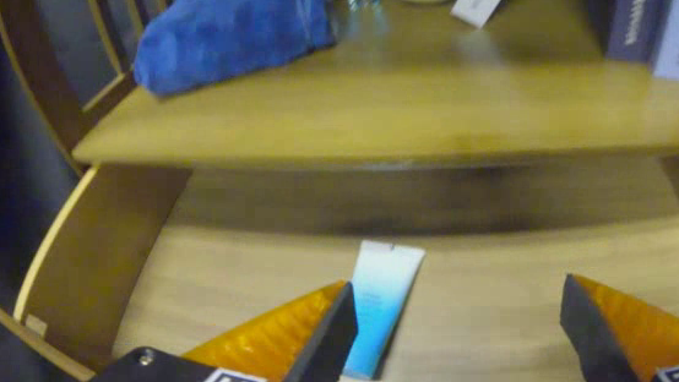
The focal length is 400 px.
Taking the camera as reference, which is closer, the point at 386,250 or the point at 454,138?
the point at 454,138

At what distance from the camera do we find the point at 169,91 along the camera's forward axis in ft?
1.02

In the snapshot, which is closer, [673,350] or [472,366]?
[673,350]

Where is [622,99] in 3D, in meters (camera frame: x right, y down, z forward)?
(0.183, -0.066, 0.209)

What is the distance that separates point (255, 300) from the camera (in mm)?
297

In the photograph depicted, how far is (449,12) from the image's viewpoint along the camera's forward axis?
0.35 m

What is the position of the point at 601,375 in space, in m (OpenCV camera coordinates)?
(0.068, 0.065, 0.086)

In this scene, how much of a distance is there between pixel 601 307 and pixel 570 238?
20.4 centimetres

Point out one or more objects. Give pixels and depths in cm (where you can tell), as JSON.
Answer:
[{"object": "slim white-and-blue squeeze tube", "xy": [383, 304], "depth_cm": 27.3}, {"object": "rolled blue towel", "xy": [233, 32], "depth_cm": 28.7}, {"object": "pale wooden drawer", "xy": [96, 255]}]

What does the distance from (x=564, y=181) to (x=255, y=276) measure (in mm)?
284

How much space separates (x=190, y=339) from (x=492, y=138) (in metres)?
0.27

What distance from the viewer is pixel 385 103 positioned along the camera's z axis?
0.845 ft

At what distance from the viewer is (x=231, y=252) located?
0.33m

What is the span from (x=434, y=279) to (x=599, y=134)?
168 millimetres

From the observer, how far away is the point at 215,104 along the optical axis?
0.30 meters

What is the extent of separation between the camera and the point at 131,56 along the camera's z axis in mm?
340

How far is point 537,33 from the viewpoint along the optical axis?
295 mm

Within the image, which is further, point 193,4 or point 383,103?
point 193,4
